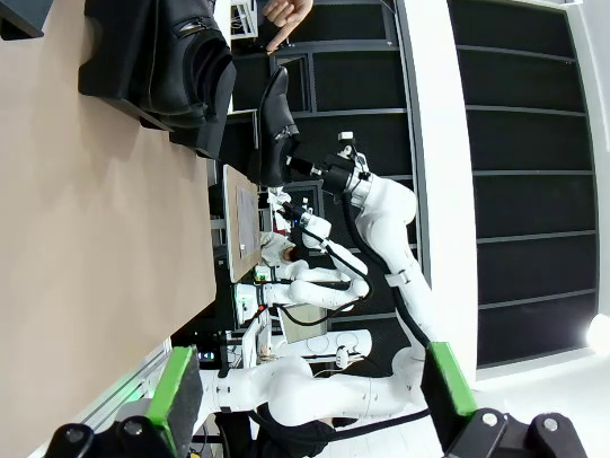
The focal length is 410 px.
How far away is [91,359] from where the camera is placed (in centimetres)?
44.2

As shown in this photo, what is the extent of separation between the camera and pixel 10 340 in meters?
0.295

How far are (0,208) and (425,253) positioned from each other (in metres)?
4.629

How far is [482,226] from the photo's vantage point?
455.8 cm

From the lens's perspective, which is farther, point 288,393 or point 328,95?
point 328,95

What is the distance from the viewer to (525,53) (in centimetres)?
441.8

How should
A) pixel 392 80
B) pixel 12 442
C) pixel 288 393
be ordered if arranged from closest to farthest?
pixel 12 442
pixel 288 393
pixel 392 80

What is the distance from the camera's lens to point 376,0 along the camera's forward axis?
4.757m

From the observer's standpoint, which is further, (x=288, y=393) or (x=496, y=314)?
(x=496, y=314)

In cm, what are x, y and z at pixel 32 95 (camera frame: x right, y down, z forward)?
(-28.8, -14.2, 34.7)

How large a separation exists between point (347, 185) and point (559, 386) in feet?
15.513

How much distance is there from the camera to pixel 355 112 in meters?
4.840

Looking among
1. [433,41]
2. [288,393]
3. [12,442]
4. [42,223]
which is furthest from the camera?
[433,41]

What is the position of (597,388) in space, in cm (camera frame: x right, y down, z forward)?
(344.6, 186.7, 368.3)

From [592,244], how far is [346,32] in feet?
14.050

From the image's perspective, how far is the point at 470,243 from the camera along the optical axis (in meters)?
4.427

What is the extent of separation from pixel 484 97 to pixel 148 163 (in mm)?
4745

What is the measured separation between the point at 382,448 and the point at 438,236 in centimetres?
238.4

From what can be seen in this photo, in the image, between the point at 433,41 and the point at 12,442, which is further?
the point at 433,41

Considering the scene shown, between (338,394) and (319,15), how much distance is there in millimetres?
4990

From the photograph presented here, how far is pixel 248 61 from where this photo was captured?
189.90 inches

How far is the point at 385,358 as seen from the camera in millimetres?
5057

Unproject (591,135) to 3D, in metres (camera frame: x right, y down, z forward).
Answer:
(3.834, -1.282, 4.447)
